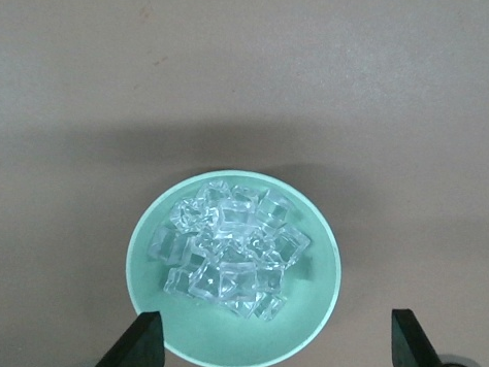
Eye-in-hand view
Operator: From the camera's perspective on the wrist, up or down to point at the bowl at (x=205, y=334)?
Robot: down
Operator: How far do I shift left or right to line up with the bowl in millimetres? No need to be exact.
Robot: 57 mm left
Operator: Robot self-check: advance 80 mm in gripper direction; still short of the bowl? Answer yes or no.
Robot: yes
